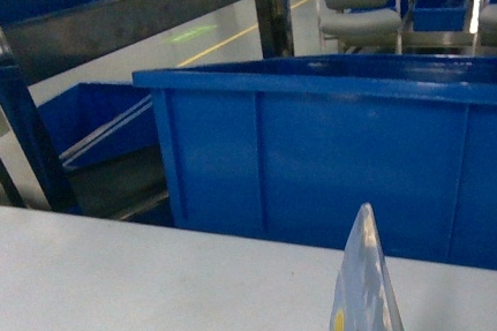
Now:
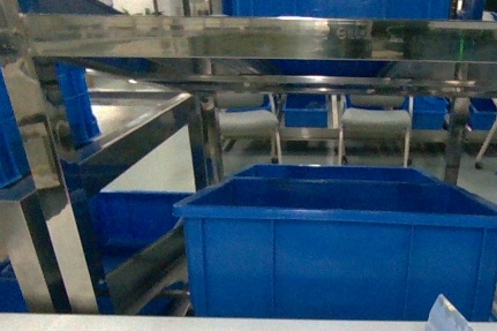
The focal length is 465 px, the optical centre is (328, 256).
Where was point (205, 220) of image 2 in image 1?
[172, 93]
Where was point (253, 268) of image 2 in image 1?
[234, 164]
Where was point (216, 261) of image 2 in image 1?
[189, 152]
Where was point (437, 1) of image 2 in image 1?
out of view
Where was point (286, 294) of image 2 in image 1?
[280, 206]
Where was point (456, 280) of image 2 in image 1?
out of view
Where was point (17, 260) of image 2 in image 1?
out of view
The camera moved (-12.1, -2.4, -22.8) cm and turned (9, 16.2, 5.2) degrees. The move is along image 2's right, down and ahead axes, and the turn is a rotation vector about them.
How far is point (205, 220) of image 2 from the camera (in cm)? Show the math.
Match in image 1: (172, 93)
Lens distortion: small
With the camera's turn undone = (172, 93) rotated by (-9, -16.2, -5.2) degrees = (3, 176)
Shift in x = 3 - 205 = -202 px
Pixels from centre = 3 - 328 = -325 px
Depth = (focal length * move right - pixels from centre * move ahead) / shift = (465 * (-12.1) - (-325) * (-22.8)) / (-202) = (-5626.5 - 7410) / (-202) = -13036.5 / (-202) = 64.5 cm
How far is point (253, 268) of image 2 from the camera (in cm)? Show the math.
Match in image 1: (234, 164)
Lens distortion: small
With the camera's turn undone = (234, 164) rotated by (-9, -16.2, -5.2) degrees = (82, 249)
Shift in x = 82 - 253 = -171 px
Pixels from centre = 82 - 328 = -246 px
Depth = (focal length * move right - pixels from centre * move ahead) / shift = (465 * (-12.1) - (-246) * (-22.8)) / (-171) = (-5626.5 - 5608.8) / (-171) = -11235.3 / (-171) = 65.7 cm
